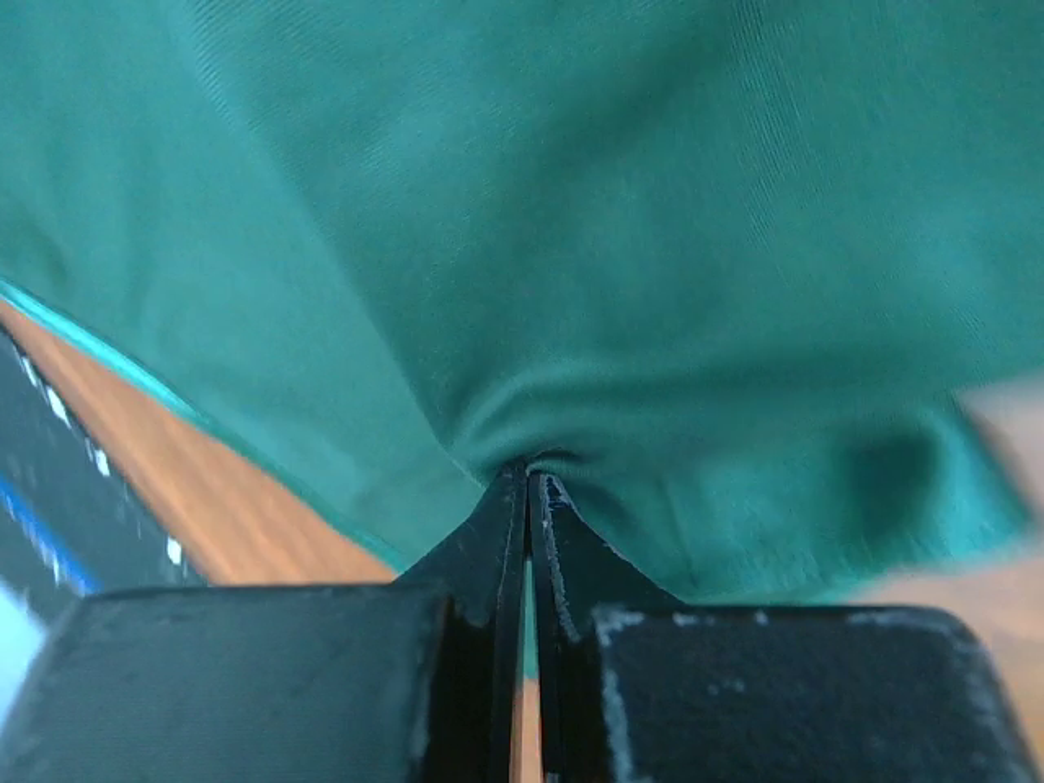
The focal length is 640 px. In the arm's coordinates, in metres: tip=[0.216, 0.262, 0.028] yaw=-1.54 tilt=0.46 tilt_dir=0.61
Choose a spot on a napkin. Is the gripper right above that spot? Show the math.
Napkin: pixel (571, 214)
Where the gripper would land: (546, 443)
Offset right in the image ≈ 0.008 m
Offset up in the image ≈ 0.060 m
Image right, in the arm's axes = (cos(yaw), sin(yaw)) = (cos(-1.54), sin(-1.54)) = (0.031, -1.000)
Image up, in the arm's axes = (-sin(yaw), cos(yaw)) = (1.000, 0.031)
Move = offset right · image right + offset up · image up = 0.008 · (0.031, -1.000) + 0.060 · (1.000, 0.031) = (0.060, -0.006) m
Target = tip + move = (0.216, 0.262) + (0.060, -0.006) = (0.276, 0.256) m
Distance to move = √(0.060² + (-0.006)²) = 0.060 m
Lined up (within 0.02 m)? 0.060 ≥ 0.02, so no
